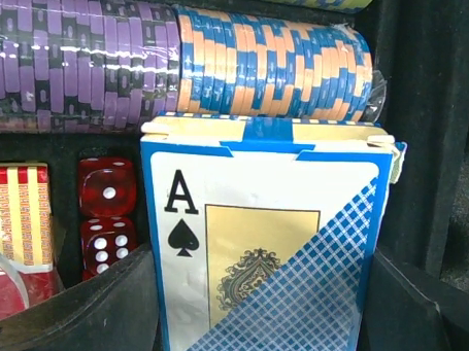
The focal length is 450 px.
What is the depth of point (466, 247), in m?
0.18
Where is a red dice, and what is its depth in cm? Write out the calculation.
Location: (105, 174)
Endpoints: (107, 158), (107, 216)
Size in pixels = 216 - 158 = 58 px
Physical size ≈ 2.0 cm
Depth = focal length × physical size / size in pixels = 450 × 2.0 / 58 = 15.5 cm
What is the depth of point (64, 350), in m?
0.07
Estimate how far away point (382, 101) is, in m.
0.16
